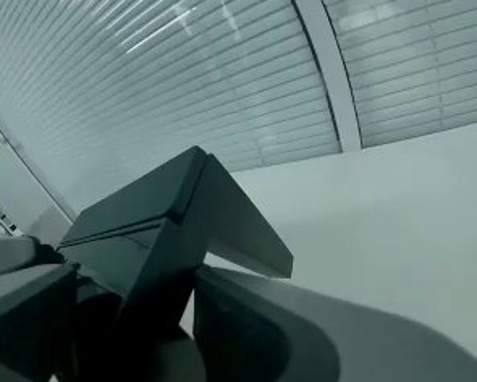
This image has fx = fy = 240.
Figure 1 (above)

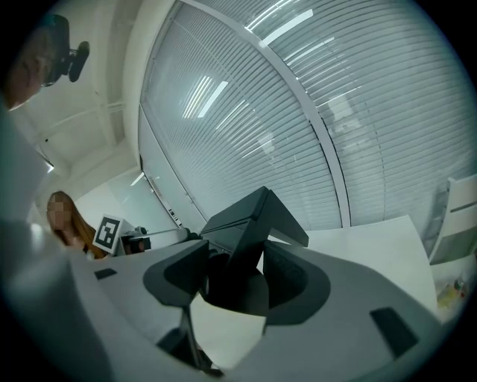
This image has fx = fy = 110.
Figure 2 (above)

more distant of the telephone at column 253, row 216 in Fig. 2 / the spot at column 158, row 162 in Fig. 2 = spot at column 158, row 162 in Fig. 2
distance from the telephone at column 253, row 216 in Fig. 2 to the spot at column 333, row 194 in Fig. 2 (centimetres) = 45.5
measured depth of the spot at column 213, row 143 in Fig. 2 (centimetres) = 58.4
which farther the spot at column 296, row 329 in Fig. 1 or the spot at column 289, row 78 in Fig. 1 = spot at column 289, row 78 in Fig. 1
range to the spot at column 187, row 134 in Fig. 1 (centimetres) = 53.2
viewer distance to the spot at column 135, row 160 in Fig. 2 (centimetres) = 214.8
